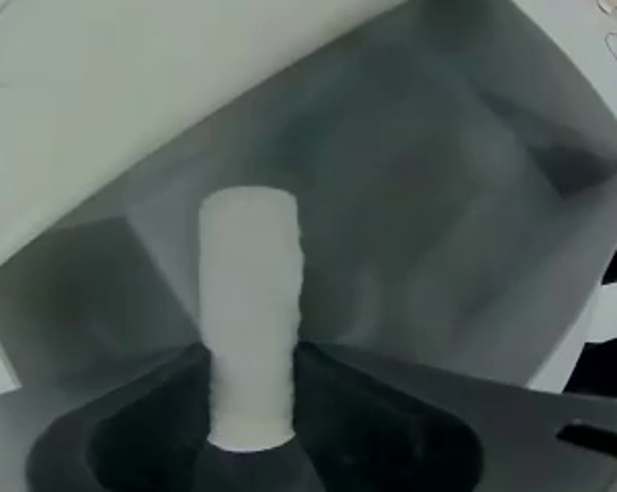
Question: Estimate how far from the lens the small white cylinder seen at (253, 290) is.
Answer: 10.1 centimetres

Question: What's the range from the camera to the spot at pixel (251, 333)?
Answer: 10.1 centimetres

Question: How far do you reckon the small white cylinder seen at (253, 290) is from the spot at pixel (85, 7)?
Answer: 13.6 centimetres

